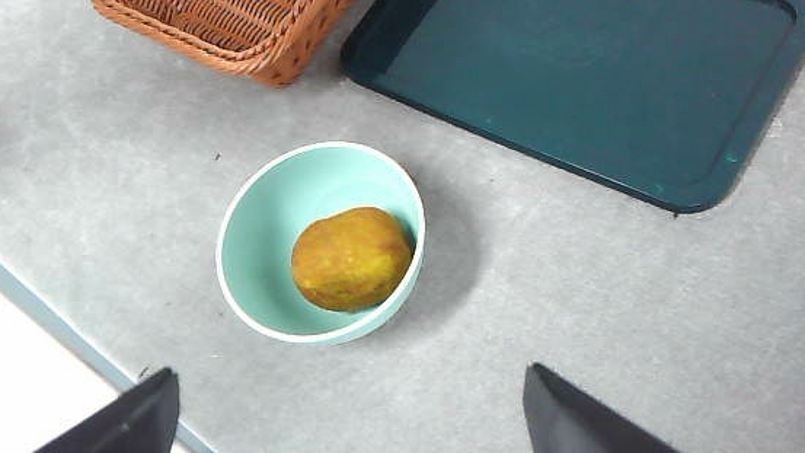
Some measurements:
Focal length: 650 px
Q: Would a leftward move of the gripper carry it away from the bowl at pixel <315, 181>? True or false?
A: false
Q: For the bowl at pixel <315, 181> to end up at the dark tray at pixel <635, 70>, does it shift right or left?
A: right
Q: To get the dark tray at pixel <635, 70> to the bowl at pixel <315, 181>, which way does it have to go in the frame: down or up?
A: down
